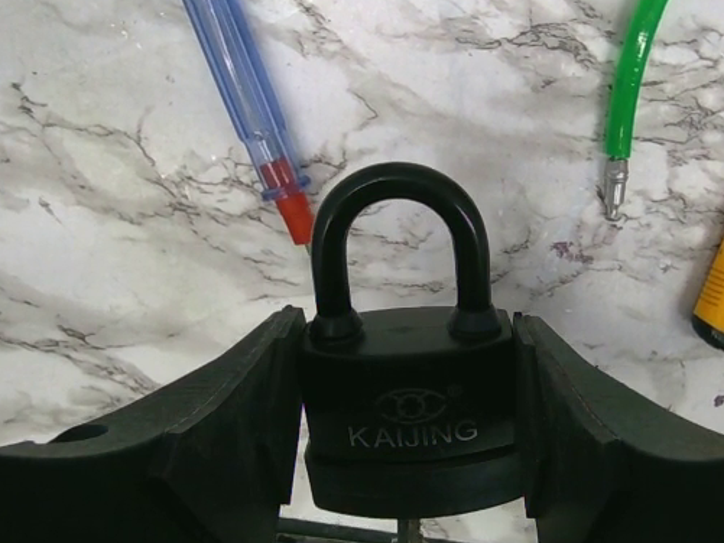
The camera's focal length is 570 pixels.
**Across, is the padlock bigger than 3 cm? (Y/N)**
Y

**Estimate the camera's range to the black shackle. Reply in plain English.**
Roughly 12.5 cm from the viewpoint.

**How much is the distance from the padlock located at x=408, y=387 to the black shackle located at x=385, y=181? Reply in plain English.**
Straight line: 4.8 cm.

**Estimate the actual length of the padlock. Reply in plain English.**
My estimate is 8.8 cm.

